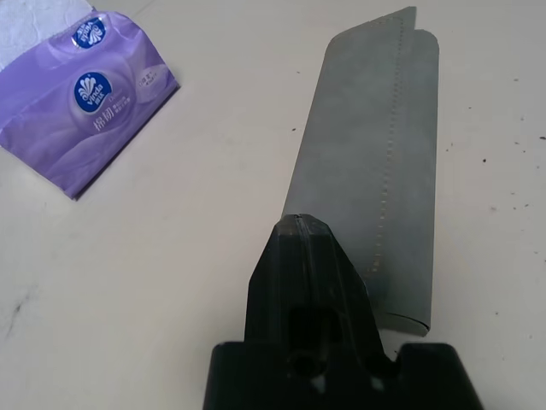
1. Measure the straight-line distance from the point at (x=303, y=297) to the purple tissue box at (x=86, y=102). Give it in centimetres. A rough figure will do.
20cm
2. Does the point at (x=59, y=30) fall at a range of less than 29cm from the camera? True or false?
true
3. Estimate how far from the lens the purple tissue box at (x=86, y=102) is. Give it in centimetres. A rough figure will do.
21cm
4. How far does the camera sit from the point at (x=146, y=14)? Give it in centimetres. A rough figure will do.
36cm
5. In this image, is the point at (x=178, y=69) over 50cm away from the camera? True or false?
false
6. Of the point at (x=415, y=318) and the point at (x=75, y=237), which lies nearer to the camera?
the point at (x=415, y=318)
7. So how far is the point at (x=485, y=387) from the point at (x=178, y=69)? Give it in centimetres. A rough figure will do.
29cm
